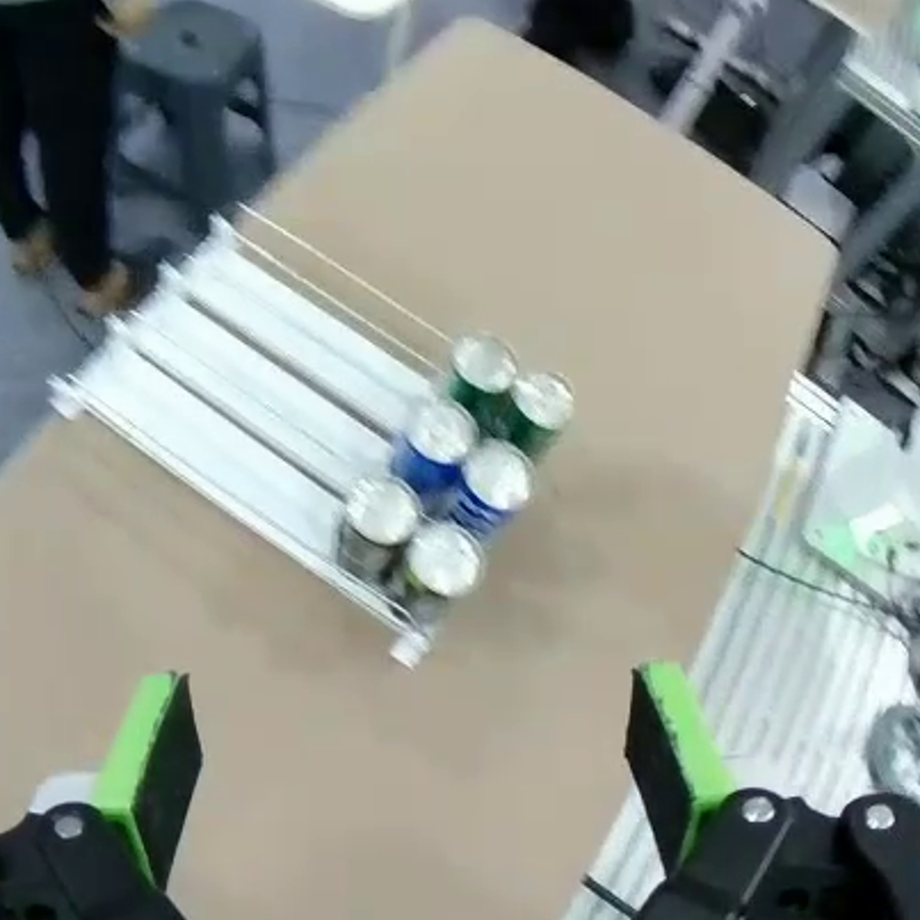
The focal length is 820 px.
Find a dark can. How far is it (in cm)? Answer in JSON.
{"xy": [485, 364], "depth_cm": 62.8}
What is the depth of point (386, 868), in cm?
58.5
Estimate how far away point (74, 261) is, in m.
1.509
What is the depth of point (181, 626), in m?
0.634
